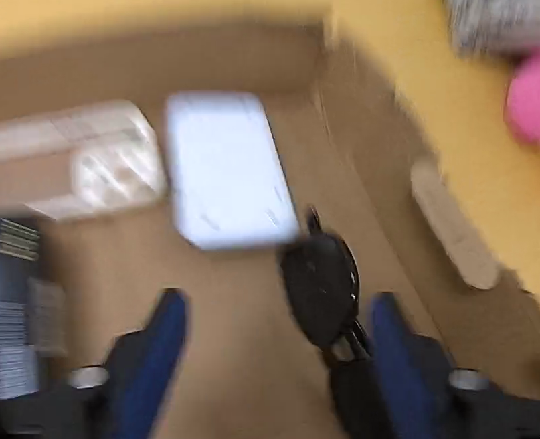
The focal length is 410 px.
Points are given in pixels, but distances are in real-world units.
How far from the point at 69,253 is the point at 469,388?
0.218 m

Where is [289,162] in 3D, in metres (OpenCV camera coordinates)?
(0.014, -0.040, 0.291)

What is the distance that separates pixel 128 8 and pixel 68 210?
0.256m

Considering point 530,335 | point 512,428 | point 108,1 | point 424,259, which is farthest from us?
point 108,1

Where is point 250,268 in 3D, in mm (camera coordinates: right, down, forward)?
(-11, 29, 240)

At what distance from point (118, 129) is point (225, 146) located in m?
0.079

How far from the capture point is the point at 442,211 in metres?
0.207

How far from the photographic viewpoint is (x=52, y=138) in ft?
0.815

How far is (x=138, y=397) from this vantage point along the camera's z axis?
0.256ft

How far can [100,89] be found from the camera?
0.256 m

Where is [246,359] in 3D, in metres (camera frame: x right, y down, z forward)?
(-0.013, 0.075, 0.211)

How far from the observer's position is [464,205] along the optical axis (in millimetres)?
315

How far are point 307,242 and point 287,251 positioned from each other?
0.064 ft

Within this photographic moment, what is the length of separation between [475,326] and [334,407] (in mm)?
92

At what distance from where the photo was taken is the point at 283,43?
0.280m

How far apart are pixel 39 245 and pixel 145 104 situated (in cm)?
14.8

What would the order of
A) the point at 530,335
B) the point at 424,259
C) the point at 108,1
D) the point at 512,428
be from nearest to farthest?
the point at 512,428 → the point at 530,335 → the point at 424,259 → the point at 108,1

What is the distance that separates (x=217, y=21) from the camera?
0.251 metres

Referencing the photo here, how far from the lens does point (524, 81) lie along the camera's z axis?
0.389 metres

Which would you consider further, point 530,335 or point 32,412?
point 530,335

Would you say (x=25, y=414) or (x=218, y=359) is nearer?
(x=25, y=414)

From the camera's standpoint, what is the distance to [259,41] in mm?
274

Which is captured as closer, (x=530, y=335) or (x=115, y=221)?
(x=530, y=335)
